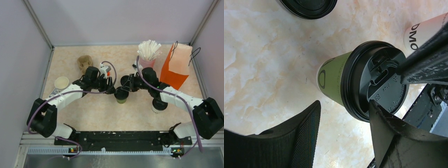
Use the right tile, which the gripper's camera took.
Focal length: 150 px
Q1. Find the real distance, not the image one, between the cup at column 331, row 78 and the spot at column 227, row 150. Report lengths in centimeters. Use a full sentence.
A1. The vector from the cup at column 331, row 78 to the spot at column 227, row 150 has a length of 13.7cm.

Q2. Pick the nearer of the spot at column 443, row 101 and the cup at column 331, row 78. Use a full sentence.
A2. Of the two, the spot at column 443, row 101 and the cup at column 331, row 78, the one nearest the camera is the cup at column 331, row 78.

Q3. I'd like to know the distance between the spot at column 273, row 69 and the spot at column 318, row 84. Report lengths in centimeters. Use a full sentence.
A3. The distance of the spot at column 273, row 69 from the spot at column 318, row 84 is about 6.6cm.

